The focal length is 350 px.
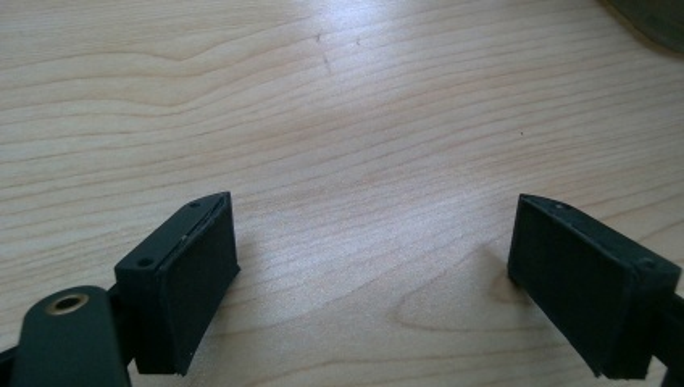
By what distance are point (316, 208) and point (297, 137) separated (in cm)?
2.9

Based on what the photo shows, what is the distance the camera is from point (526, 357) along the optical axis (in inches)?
3.63

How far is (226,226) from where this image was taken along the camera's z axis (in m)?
0.084

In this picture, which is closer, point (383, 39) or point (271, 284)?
point (271, 284)

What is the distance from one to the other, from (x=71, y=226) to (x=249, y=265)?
5.8 centimetres

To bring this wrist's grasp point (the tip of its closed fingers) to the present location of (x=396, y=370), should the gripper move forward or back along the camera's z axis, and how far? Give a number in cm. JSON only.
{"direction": "back", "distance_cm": 2.3}

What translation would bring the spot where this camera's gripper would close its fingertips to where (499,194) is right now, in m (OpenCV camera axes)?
(0.042, -0.007, 0.001)

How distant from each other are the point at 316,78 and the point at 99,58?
90 mm

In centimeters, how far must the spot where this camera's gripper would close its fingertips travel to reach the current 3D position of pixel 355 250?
1.4

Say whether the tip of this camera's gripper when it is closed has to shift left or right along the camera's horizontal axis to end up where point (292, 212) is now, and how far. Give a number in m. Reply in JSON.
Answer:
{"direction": "left", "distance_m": 0.025}

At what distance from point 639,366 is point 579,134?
0.090 metres

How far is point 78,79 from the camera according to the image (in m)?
0.137

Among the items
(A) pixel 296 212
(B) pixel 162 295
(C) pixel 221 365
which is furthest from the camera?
(A) pixel 296 212

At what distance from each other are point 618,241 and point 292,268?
7.8 cm

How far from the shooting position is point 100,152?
0.121 metres

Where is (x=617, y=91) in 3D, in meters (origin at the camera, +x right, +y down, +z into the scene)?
(0.108, -0.040, 0.136)

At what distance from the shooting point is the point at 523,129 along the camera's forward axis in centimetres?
12.7

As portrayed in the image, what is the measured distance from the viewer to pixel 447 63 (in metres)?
0.143

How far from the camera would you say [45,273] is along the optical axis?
102 millimetres

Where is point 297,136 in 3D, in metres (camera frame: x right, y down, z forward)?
(-0.016, -0.021, 0.125)

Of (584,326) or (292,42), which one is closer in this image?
(584,326)

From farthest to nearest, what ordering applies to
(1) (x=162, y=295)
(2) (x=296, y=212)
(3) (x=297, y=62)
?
(3) (x=297, y=62) → (2) (x=296, y=212) → (1) (x=162, y=295)

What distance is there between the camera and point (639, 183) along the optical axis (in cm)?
11.7

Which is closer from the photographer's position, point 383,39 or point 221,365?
point 221,365

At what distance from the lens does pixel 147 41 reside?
0.483ft

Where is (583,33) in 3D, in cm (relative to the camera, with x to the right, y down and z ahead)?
(10.5, -7.0, 15.2)

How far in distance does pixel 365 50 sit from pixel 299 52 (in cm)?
2.7
